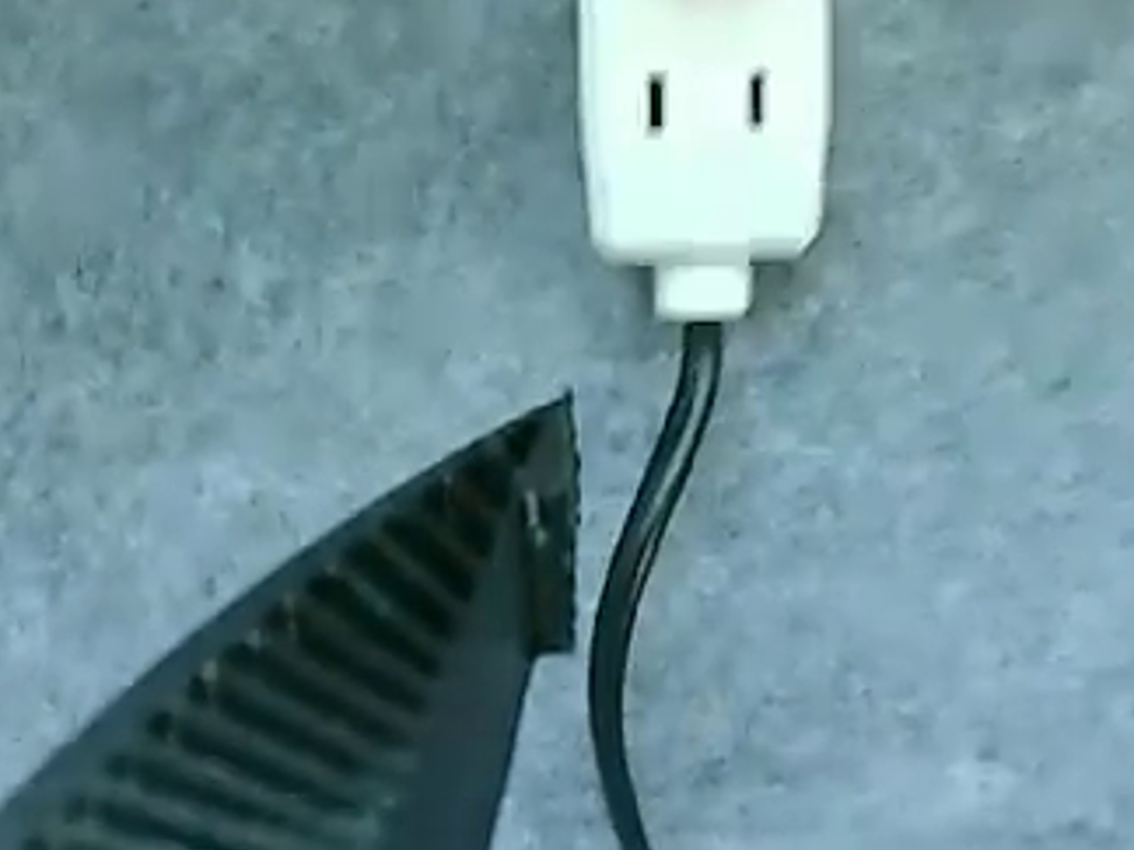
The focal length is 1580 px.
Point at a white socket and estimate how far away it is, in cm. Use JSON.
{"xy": [705, 68], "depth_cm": 17.7}
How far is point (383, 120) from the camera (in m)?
0.21
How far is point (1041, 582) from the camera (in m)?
0.20
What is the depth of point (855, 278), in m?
0.20
